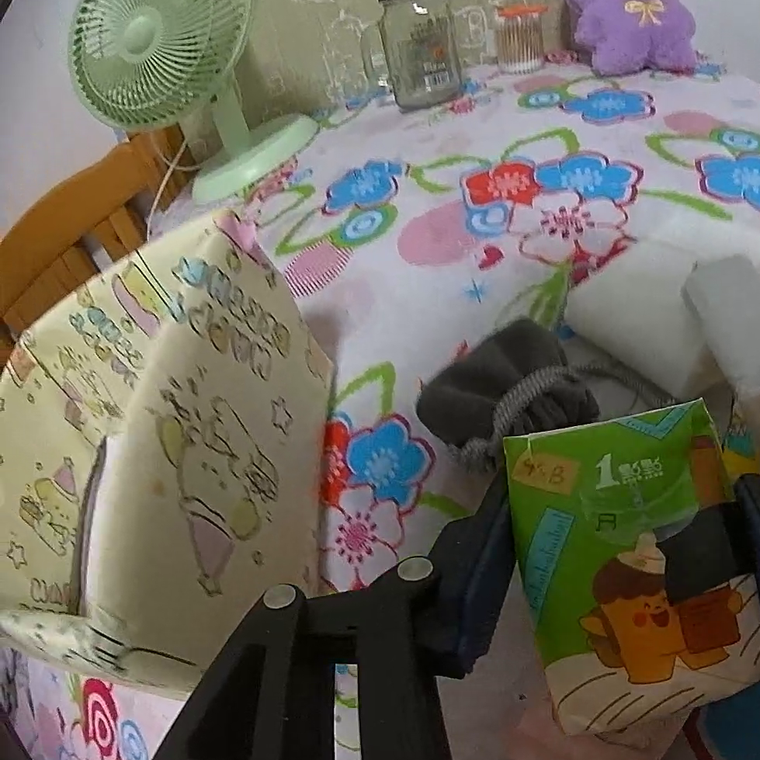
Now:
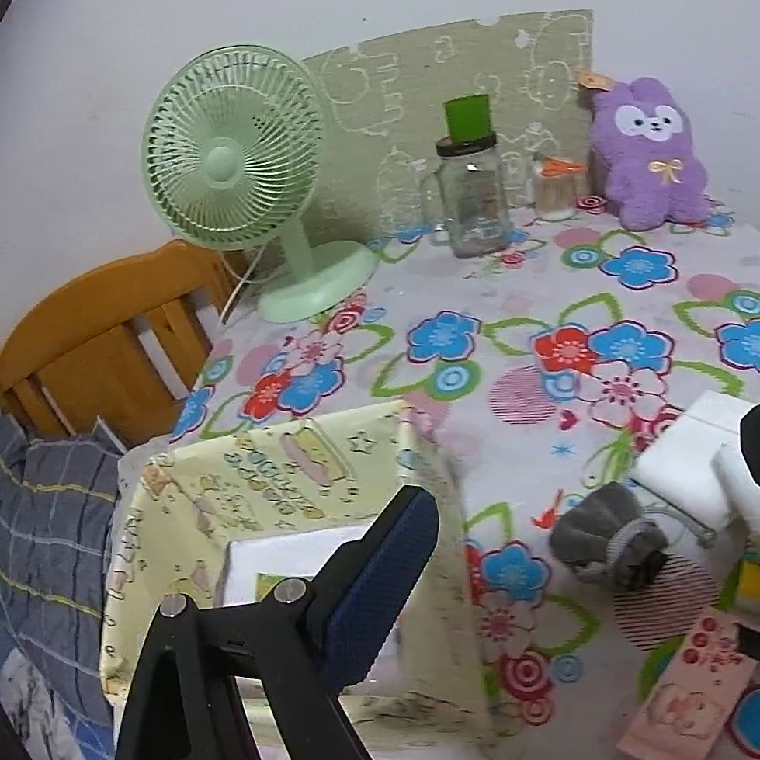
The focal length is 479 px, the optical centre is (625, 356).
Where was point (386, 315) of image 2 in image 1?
[311, 175]
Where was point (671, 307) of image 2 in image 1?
[642, 139]
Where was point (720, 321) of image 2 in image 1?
[703, 153]
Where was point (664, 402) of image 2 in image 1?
[621, 234]
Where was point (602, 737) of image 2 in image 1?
[488, 726]
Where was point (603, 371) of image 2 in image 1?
[546, 202]
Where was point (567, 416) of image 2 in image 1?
[491, 253]
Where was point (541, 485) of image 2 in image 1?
[440, 337]
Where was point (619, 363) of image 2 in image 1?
[568, 194]
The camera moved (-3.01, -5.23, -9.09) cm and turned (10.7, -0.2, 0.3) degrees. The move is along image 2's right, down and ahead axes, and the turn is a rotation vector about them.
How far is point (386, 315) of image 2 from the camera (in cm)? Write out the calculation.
Same point in image 1: (311, 175)
Lens distortion: too large to triangulate
Estimated depth ~ 45.2 cm
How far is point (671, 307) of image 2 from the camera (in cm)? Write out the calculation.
Same point in image 1: (642, 139)
Lens distortion: too large to triangulate
Estimated depth ~ 44.8 cm
